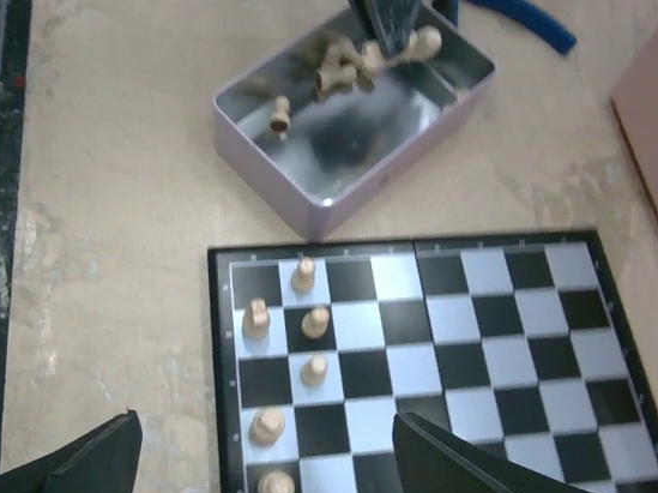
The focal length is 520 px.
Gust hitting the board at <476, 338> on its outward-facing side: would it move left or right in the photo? left
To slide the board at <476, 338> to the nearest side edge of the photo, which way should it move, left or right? right
